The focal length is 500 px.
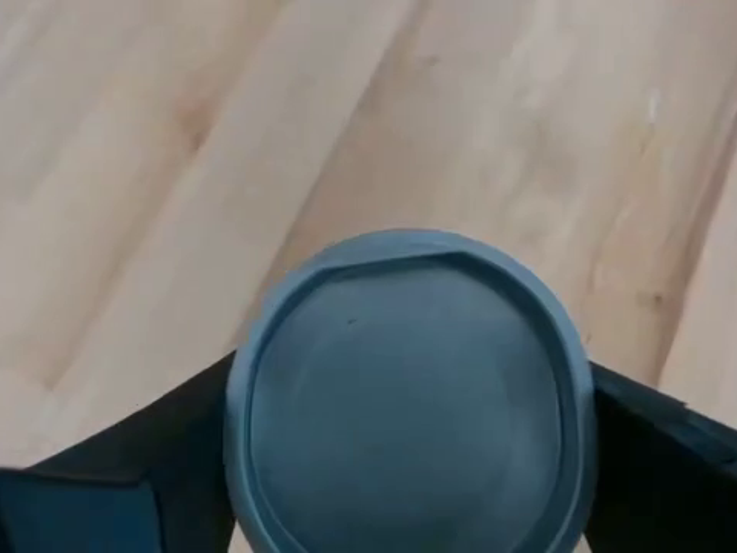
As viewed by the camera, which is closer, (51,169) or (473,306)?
(473,306)

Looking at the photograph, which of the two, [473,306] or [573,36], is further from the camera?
[573,36]

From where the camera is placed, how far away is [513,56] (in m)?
0.194

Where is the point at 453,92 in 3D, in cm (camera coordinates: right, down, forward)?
(3.2, -7.0, 19.0)

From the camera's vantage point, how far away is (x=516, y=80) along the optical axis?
192mm

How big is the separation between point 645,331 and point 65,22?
0.247 m

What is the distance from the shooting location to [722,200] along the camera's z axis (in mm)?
183

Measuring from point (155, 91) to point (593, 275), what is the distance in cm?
17.5

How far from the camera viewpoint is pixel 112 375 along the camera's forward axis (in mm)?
164

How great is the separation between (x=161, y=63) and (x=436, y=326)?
0.540 ft

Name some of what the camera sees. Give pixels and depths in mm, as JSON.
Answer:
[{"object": "can", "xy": [407, 415], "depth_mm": 86}]

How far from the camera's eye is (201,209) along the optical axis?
0.178 metres

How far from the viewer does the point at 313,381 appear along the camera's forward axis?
0.282 feet

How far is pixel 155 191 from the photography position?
0.179m

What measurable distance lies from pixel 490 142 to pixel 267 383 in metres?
0.137

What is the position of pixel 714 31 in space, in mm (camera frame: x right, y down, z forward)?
(137, -97, 199)

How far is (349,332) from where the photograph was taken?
8.7cm

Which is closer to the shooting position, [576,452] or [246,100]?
[576,452]
